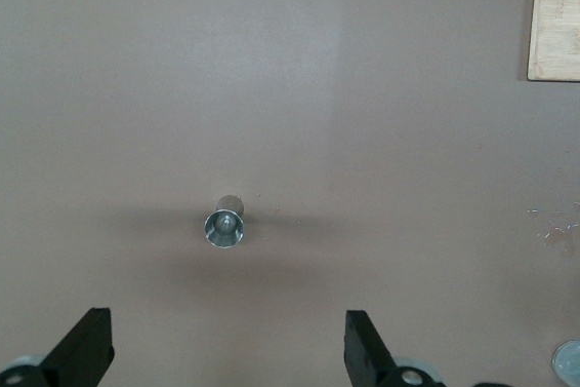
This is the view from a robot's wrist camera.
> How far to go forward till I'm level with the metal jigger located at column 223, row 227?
About 332 mm along the axis.
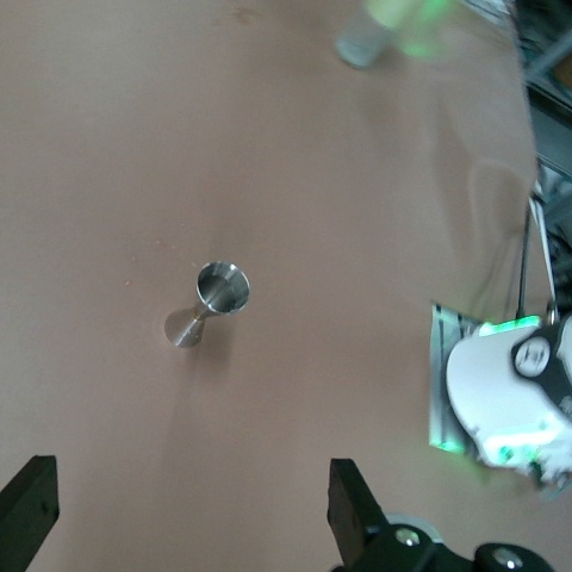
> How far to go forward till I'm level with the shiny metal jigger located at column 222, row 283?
About 272 mm along the axis.
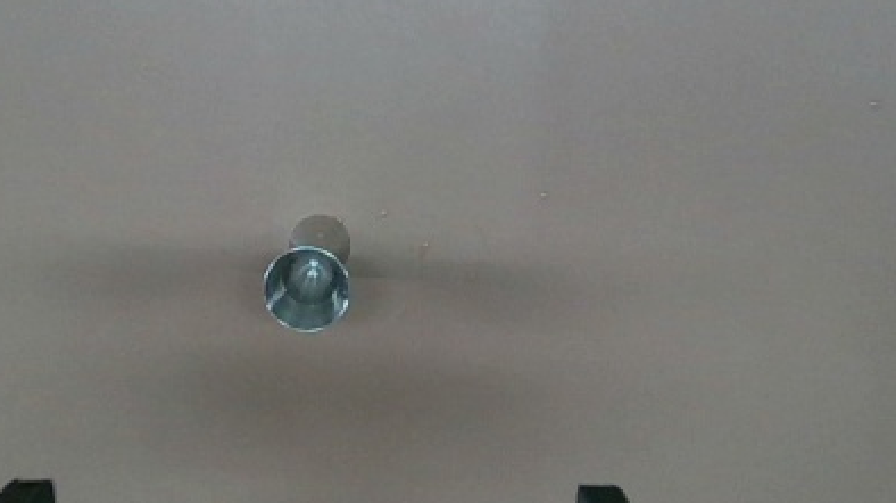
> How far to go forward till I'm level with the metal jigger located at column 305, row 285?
About 331 mm along the axis.
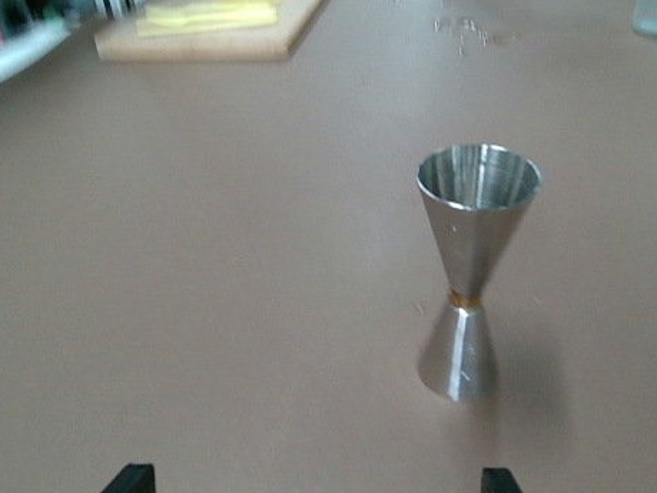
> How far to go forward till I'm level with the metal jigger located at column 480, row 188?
About 72 mm along the axis.
